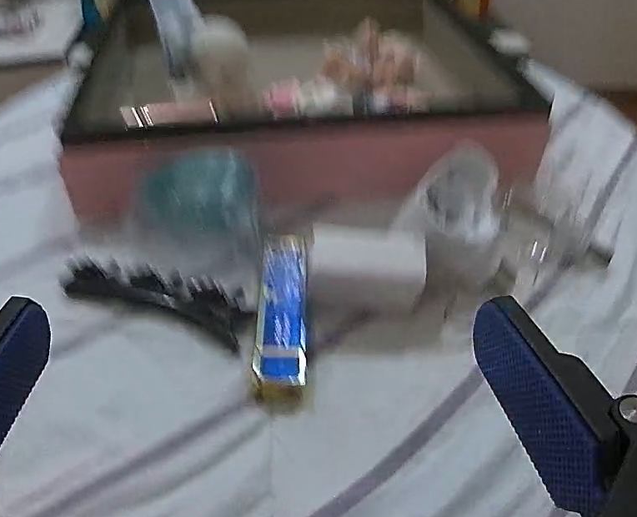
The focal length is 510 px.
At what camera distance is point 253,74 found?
365 millimetres

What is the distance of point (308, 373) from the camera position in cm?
20.5

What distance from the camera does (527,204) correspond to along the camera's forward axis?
282mm

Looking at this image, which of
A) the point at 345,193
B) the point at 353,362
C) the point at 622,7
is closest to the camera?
the point at 353,362

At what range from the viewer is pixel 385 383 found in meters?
0.204

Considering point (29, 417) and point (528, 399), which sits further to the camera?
point (29, 417)

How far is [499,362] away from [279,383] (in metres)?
0.104

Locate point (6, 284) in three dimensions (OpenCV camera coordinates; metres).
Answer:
(-0.149, 0.019, 0.216)

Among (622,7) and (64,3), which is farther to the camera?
(622,7)

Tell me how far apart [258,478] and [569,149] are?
28.5 centimetres

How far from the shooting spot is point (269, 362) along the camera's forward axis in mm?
194

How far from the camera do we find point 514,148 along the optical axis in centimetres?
27.5

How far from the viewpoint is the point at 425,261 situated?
22.1 centimetres

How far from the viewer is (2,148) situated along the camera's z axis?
288 mm

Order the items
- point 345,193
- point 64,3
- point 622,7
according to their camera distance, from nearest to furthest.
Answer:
point 345,193 → point 64,3 → point 622,7

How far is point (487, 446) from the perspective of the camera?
184mm

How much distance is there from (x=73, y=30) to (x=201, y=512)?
119.9 cm

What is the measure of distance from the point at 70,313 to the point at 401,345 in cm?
14.5

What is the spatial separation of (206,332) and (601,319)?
18.5 cm

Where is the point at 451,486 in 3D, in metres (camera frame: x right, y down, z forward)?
(0.050, 0.085, 0.173)

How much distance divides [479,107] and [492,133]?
0.019 metres

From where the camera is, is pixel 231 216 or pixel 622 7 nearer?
pixel 231 216

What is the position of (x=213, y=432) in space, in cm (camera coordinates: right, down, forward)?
(-3.7, 6.6, 18.3)
